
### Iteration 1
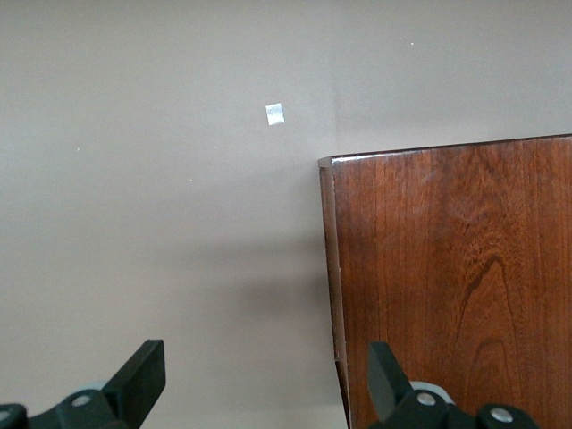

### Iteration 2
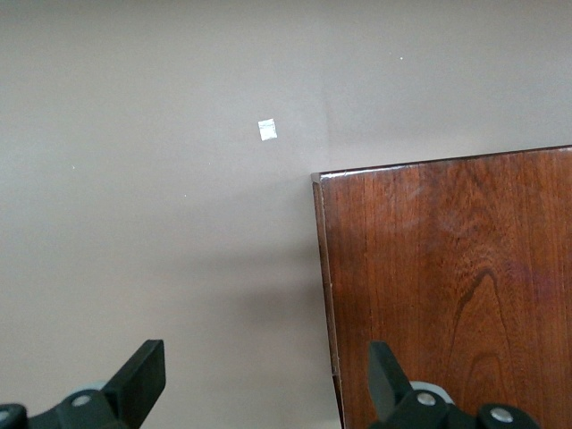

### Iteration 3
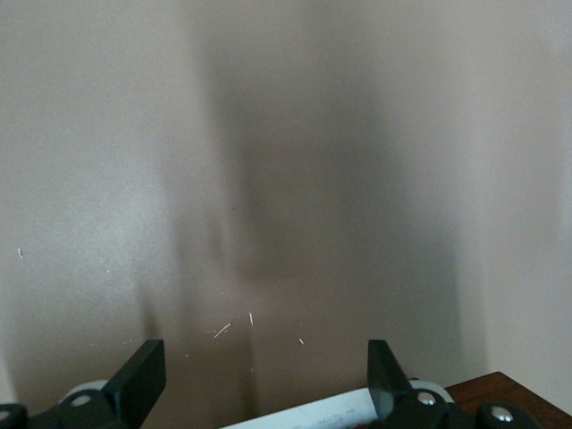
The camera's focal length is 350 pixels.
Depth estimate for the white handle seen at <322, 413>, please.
roughly 0.152 meters
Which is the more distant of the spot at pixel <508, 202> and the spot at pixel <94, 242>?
the spot at pixel <508, 202>
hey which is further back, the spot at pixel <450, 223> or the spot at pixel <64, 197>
the spot at pixel <450, 223>
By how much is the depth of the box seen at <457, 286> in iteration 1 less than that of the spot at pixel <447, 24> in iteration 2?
0.164 meters
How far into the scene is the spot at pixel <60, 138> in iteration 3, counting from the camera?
roughly 0.233 meters
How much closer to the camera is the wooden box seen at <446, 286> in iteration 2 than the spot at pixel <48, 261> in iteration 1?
0.219 meters
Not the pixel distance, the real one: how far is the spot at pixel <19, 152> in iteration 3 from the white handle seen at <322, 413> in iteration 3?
roughly 0.246 meters
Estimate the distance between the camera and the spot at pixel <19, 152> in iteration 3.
roughly 0.229 meters
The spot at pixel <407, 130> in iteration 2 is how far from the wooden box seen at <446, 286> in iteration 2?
roughly 0.276 meters
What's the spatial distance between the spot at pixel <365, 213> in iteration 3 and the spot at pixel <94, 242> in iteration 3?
roughly 0.207 meters
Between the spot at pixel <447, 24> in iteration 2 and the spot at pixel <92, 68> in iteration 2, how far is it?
roughly 0.540 meters
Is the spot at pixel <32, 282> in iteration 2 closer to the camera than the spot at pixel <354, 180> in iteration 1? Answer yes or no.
no
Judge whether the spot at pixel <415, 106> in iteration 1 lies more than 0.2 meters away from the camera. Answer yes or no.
yes
